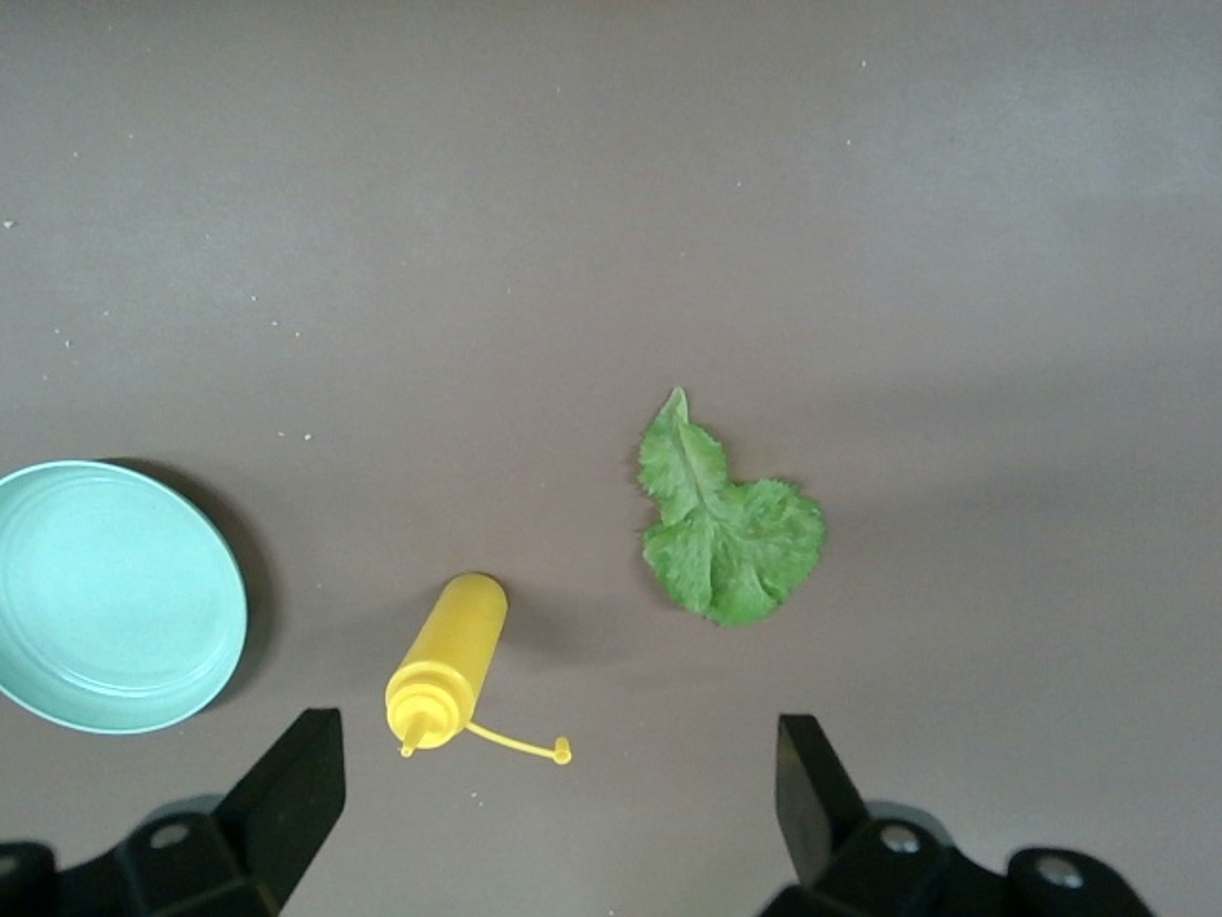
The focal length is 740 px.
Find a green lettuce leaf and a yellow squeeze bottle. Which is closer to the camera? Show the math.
Green lettuce leaf: pixel (732, 545), depth ~ 50.8 cm
Yellow squeeze bottle: pixel (434, 688), depth ~ 38.1 cm
Comparison: 38.1 < 50.8
Closer: yellow squeeze bottle
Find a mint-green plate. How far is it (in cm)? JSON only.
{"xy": [121, 581], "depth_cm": 51.4}
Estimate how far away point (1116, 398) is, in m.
0.502
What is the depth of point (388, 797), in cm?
56.2
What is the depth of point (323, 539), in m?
0.515
